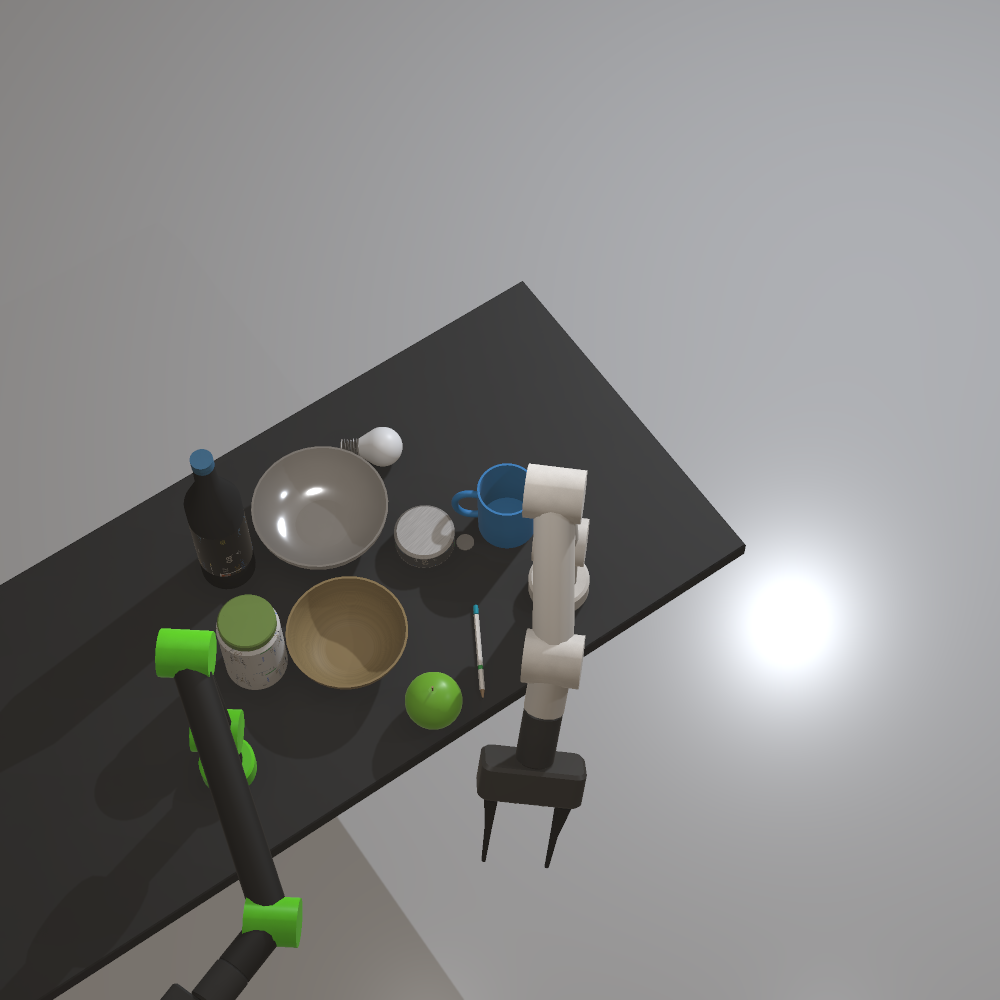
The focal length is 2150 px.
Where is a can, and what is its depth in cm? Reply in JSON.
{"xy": [424, 536], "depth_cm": 300.1}
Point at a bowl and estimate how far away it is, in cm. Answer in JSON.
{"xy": [319, 507], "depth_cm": 306.0}
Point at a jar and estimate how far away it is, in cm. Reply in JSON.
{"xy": [251, 642], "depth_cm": 281.4}
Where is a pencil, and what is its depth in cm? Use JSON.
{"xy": [479, 650], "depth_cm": 294.9}
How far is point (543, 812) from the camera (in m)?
3.60
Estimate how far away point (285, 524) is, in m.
3.04
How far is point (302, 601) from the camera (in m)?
2.93
